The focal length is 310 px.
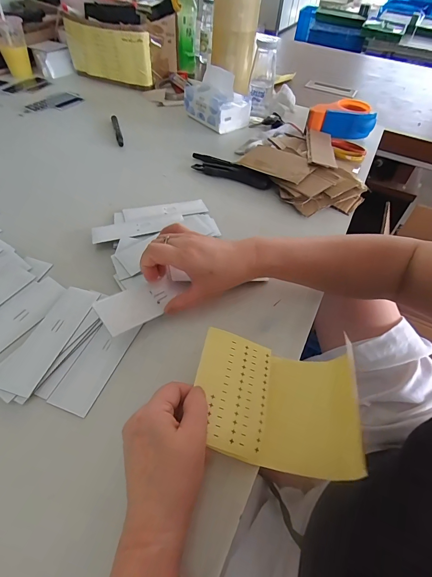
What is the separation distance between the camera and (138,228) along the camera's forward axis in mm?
460

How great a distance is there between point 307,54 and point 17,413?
162.9cm

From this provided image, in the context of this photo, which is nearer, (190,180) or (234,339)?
(234,339)

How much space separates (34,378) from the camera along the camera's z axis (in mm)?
310

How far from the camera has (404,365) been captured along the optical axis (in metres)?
0.43

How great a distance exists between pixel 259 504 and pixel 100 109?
85.6 centimetres

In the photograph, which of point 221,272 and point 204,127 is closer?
point 221,272

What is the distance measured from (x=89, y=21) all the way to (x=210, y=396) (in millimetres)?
939

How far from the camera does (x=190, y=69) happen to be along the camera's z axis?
0.94 m

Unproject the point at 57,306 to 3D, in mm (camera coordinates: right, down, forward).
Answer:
(-191, 22, 372)

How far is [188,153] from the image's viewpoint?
643mm

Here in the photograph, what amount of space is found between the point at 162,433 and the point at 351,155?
2.224 feet

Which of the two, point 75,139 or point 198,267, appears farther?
point 75,139

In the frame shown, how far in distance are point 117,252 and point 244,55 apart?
0.70 m

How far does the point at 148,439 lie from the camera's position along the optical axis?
0.23 m

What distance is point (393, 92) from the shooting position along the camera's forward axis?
3.350 ft

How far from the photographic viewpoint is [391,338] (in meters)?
0.44

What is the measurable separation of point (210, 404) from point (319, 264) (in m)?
0.20

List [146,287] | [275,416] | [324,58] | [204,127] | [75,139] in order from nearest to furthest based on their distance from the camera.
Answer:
[275,416] < [146,287] < [75,139] < [204,127] < [324,58]

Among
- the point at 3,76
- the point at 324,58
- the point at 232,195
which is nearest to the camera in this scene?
the point at 232,195

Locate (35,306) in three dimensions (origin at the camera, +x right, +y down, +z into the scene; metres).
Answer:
(-0.220, 0.022, 0.375)

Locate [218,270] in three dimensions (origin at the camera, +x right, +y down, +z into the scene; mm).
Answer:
(3, -20, 338)

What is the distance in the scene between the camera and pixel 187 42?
0.92m
